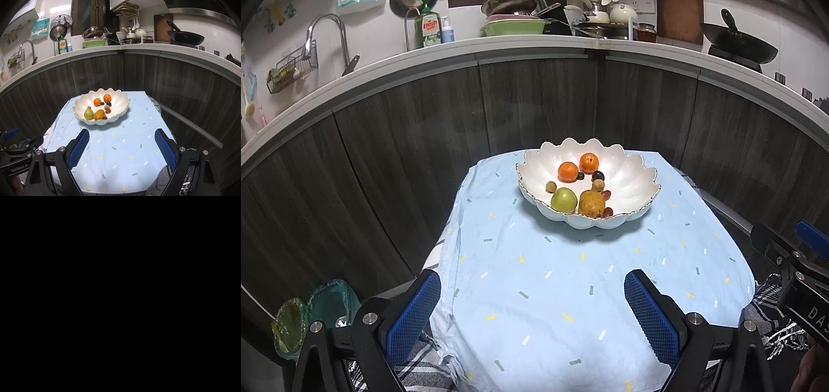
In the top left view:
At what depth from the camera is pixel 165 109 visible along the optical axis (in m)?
0.571

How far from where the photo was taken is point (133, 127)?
14.90 inches

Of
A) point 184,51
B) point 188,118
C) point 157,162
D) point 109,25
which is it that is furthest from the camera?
point 109,25

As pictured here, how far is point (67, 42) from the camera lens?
2.500 feet

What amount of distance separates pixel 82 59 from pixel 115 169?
27.11 inches

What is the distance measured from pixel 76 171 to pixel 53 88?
1.941 feet

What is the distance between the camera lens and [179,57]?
365 millimetres

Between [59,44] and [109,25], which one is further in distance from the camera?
[109,25]

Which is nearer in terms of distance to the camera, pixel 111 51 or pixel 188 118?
pixel 188 118

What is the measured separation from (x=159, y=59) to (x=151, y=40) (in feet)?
2.108

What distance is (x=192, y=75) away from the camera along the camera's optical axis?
1.121 feet

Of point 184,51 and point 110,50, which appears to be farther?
point 110,50

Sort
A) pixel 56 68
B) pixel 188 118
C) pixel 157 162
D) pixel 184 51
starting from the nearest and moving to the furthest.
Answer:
pixel 157 162 < pixel 184 51 < pixel 188 118 < pixel 56 68

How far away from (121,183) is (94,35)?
3.911 ft

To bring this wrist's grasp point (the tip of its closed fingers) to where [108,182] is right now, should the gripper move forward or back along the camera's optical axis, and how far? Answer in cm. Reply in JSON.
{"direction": "forward", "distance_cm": 6.3}

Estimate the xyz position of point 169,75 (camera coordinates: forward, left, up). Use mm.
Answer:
(459, -272, 160)

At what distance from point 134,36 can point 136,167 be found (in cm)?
137.0

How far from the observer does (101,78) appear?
751 mm

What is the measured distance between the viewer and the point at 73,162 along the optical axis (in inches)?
2.50

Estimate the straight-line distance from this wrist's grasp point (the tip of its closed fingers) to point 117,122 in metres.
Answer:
0.287

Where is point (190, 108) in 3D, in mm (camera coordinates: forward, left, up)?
(408, -378, -27)

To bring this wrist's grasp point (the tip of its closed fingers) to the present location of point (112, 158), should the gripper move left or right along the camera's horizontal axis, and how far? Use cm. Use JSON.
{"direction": "left", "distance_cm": 3.0}

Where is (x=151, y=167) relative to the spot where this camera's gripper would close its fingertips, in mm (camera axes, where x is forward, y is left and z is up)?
(95, -88, -157)

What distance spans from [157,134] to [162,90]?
0.505 metres

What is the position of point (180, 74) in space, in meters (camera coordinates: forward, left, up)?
(0.401, -0.306, 0.156)

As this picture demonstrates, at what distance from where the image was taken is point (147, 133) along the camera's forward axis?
0.344 m

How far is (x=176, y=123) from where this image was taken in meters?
0.525
